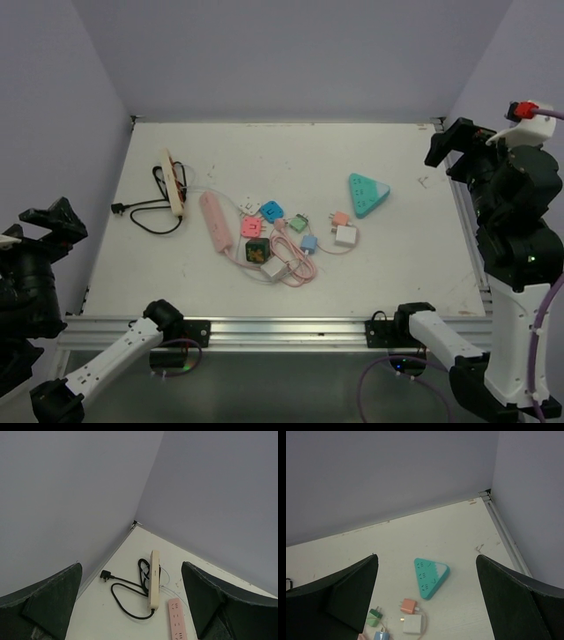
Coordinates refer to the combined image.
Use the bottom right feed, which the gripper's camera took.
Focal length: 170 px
Estimate the distance from the fingertips to the white charger at (x=413, y=624). [cm] About 44.5 centimeters.
